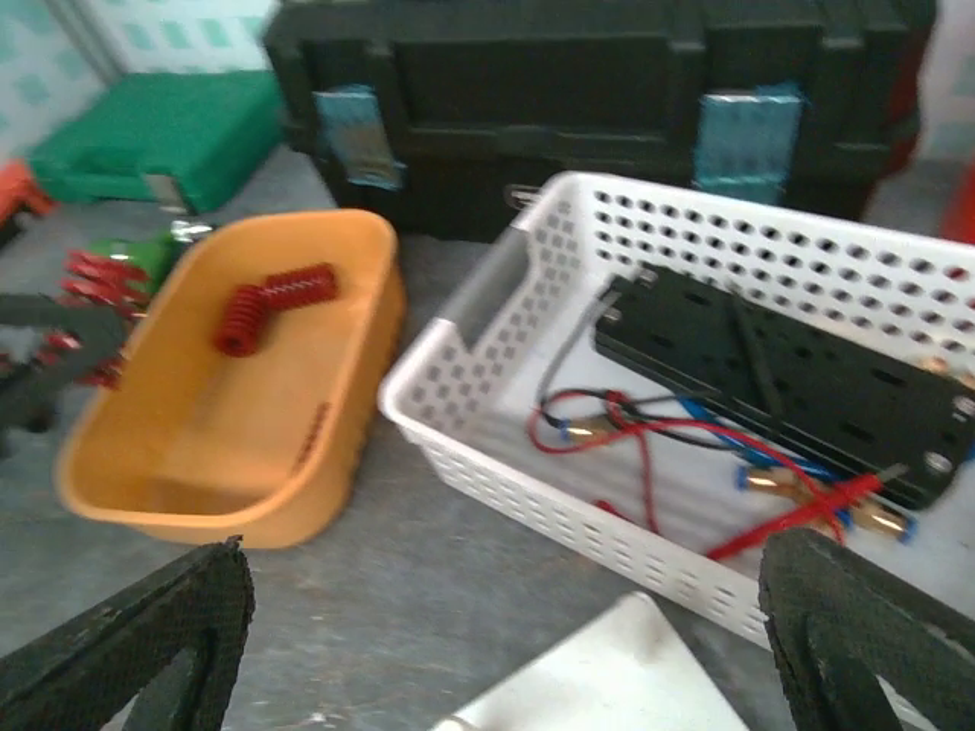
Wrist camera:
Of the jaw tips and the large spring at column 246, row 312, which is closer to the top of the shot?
the large spring at column 246, row 312
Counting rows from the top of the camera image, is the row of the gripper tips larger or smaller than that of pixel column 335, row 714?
smaller
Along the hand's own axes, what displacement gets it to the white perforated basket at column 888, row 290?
right: 21.1 centimetres; down: 3.4 centimetres; forward: 23.0 centimetres
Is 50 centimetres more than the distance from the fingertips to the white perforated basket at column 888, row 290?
yes
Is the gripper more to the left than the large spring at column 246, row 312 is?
no
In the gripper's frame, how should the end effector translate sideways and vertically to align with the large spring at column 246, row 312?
left: 18.1 centimetres; down: 9.0 centimetres
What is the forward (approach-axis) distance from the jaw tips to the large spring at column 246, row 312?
32.9 centimetres
